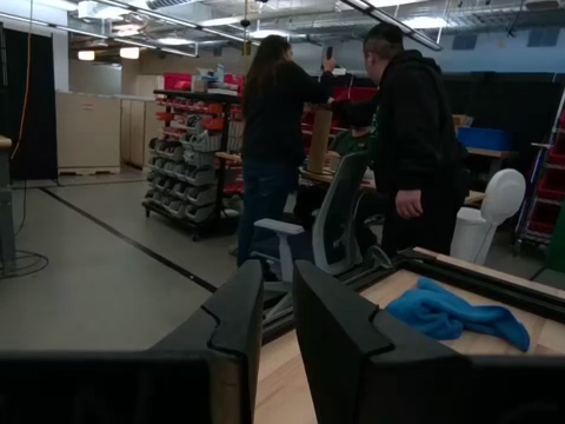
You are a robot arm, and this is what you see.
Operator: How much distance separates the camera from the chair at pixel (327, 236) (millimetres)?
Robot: 2066 millimetres
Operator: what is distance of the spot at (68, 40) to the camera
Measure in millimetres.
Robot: 5052 millimetres
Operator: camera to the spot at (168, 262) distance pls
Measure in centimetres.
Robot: 290.9 centimetres
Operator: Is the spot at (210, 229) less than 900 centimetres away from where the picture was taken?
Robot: yes
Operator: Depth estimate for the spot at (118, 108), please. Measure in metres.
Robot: 5.296 metres
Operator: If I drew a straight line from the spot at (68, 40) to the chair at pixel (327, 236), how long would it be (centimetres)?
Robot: 506.6 centimetres
